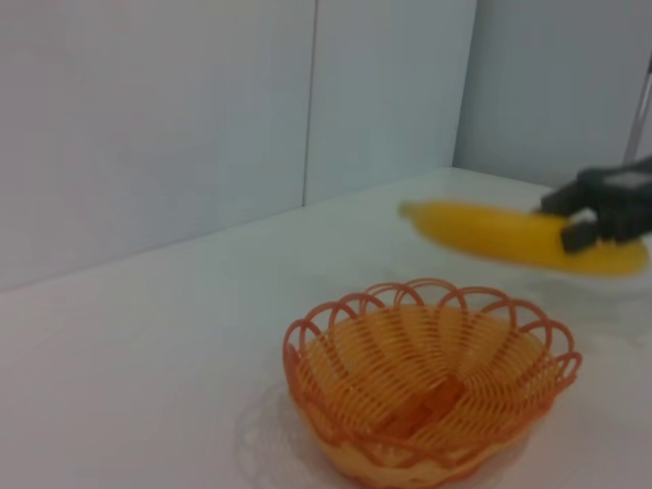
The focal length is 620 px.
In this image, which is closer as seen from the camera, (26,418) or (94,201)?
(26,418)

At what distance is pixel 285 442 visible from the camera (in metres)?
0.313

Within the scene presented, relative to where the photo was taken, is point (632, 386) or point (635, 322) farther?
point (635, 322)

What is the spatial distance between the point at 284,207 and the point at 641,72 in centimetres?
49.8

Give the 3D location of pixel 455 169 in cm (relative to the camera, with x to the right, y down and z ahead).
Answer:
(20.4, -11.6, 92.7)

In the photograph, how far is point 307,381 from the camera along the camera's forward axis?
0.310 meters

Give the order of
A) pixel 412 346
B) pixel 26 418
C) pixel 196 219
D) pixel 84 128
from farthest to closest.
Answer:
pixel 196 219
pixel 84 128
pixel 412 346
pixel 26 418

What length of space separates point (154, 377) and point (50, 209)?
170mm

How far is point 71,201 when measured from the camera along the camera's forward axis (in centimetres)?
46.2

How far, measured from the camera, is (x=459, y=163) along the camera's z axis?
3.173ft

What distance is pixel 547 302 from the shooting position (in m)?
0.494

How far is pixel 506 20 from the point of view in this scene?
0.877 metres

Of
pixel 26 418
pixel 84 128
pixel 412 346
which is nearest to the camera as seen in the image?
pixel 26 418

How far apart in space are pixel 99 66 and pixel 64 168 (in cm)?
7.7

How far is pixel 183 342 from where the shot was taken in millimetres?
397

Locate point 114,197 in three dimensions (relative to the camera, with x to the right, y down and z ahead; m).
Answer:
(-0.161, -0.039, 0.490)

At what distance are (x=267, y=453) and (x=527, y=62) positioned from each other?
0.744 m

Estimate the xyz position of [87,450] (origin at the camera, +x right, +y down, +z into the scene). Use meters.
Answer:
(-0.110, 0.097, 0.298)

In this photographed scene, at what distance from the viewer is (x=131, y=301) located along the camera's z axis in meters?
0.448

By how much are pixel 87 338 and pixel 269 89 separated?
11.92 inches

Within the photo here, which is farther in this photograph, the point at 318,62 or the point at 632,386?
the point at 318,62

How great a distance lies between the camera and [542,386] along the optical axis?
1.063 feet

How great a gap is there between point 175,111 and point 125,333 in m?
0.200
